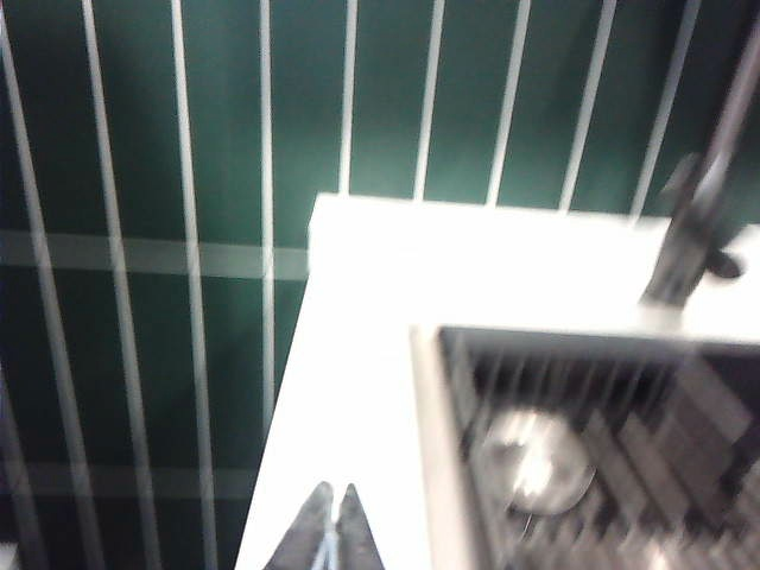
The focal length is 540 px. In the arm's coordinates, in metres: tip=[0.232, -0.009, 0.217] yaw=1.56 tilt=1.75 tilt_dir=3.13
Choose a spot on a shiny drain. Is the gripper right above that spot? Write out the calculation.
Shiny drain: pixel (534, 456)
Where the gripper would land: below the picture
Offset right in the picture ~ 0.127 m
Offset up in the picture ~ 0.263 m
Picture right, in the arm's axes = (cos(yaw), sin(yaw)) = (cos(1.56), sin(1.56)) = (0.011, 1.000)
Picture up, in the arm's axes = (-sin(yaw), cos(yaw)) = (-1.000, 0.011)
Move = offset right * picture right + offset up * picture up = 0.127 * (0.011, 1.000) + 0.263 * (-1.000, 0.011) = (-0.262, 0.130) m
Goal = tip + move = (0.232, -0.009) + (-0.262, 0.130) = (-0.030, 0.121) m
Distance to move = sqrt((-0.262)**2 + 0.130**2) = 0.292 m
Lined up (within 0.02 m)? 0.292 >= 0.02, so no
